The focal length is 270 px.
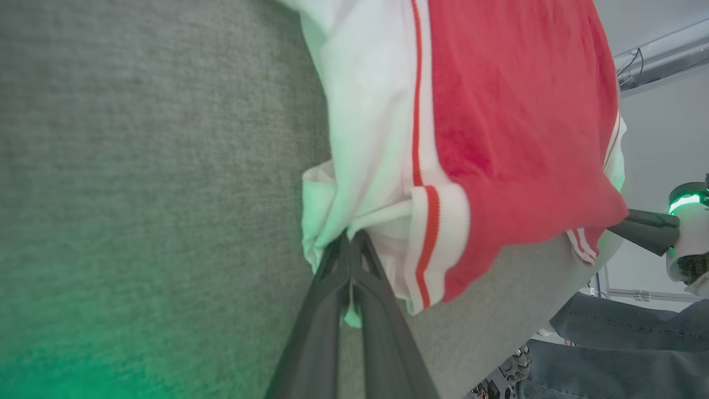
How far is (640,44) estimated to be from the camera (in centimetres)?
102.4

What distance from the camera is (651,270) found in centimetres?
102.1

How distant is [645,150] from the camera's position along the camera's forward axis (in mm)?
1041

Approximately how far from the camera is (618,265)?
110.5 cm

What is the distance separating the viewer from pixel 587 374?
1.735 feet

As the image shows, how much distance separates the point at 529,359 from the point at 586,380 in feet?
0.458

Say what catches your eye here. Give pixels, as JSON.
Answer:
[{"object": "white cloth", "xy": [365, 139]}]

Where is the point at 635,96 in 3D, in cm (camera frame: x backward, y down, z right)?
(-105.2, -38.5, 115.2)

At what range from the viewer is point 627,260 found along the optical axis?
42.72 inches

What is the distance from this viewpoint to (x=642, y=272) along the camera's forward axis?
3.419 feet

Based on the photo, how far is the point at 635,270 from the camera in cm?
106.4

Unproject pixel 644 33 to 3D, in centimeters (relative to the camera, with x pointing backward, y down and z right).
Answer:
(-97.4, -60.6, 112.6)
